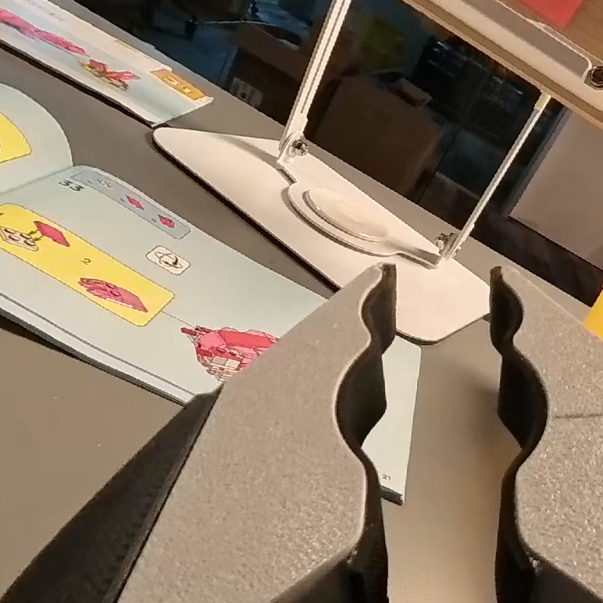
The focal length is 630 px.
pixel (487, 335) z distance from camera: 40 cm.
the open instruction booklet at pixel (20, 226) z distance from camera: 27 cm.
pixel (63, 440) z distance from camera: 20 cm.
